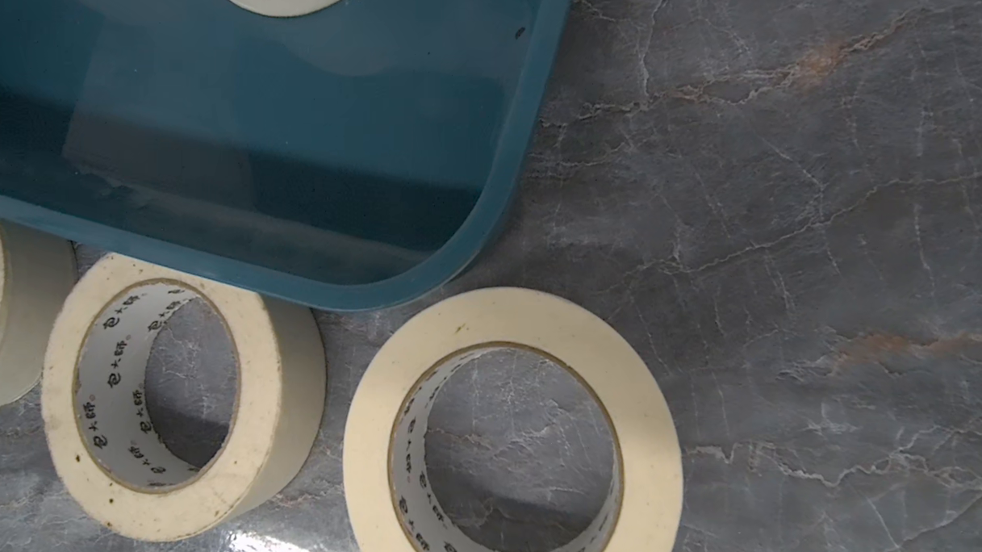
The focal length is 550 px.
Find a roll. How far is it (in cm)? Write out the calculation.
Position in the image: (136, 487)
Endpoints: (43, 373), (310, 447)
Span in the image = √((310 − 43)² + (447 − 373)²) = 277 px
Physical span ≈ 12.0 cm
Distance from the camera = focal length × physical span / span in the image = 550 × 12.0 / 277 = 23.8 cm
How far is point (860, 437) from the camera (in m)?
0.189
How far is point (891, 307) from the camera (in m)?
0.189
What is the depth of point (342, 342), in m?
0.240
